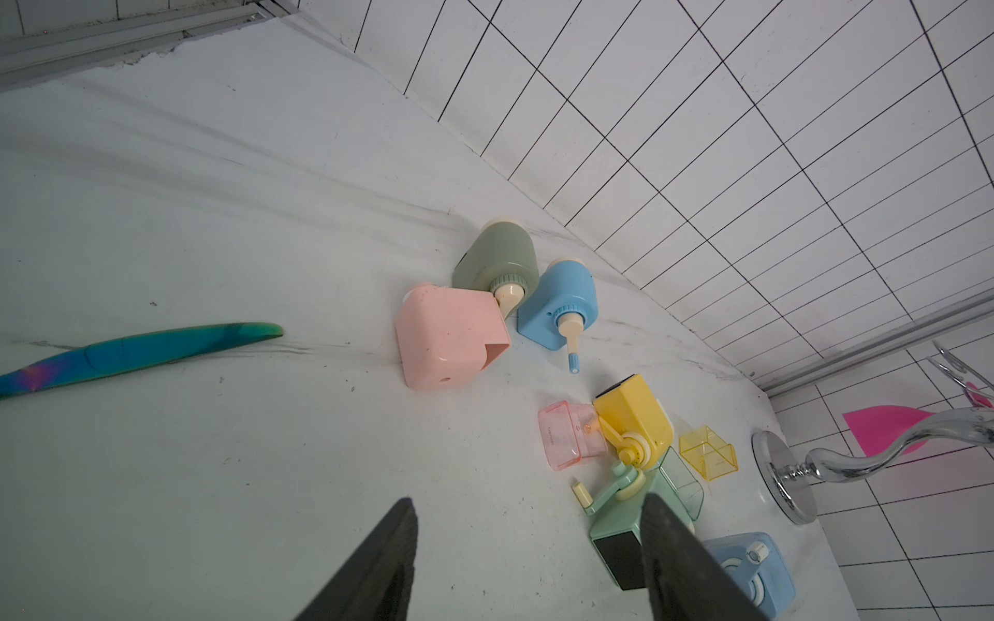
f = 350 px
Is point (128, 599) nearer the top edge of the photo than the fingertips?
no
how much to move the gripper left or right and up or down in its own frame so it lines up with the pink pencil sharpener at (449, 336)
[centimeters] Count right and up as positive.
(-4.6, -3.9)
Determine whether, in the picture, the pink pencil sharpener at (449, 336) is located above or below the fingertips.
above
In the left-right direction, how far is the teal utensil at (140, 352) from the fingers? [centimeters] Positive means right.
-19.2
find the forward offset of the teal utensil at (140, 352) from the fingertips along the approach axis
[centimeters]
8.8
